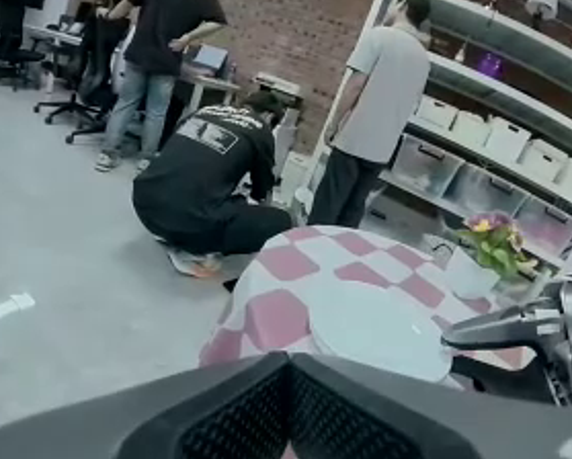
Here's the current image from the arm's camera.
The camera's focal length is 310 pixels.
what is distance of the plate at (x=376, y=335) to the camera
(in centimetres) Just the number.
30.1
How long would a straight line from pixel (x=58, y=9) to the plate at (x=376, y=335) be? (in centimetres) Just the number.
541.4
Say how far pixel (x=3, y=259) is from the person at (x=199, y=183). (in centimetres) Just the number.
82.1
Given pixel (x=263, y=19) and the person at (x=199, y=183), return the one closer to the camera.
person at (x=199, y=183)
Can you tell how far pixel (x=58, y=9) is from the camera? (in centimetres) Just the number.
316.2
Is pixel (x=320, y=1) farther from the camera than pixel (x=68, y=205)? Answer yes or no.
Yes
